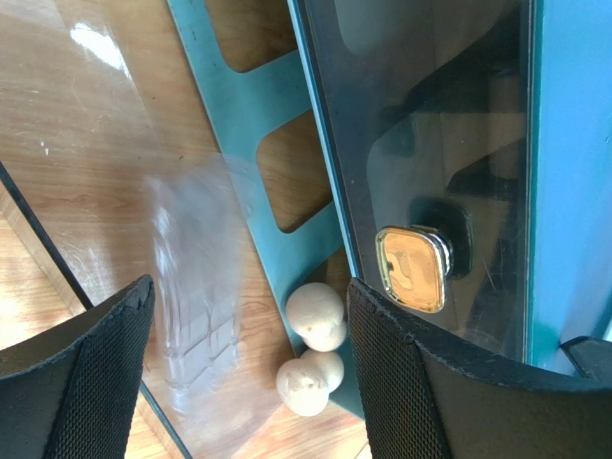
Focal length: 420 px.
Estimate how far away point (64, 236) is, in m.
0.194
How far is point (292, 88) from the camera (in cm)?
26.2
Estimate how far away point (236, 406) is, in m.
0.291
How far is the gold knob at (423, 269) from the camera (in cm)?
15.8
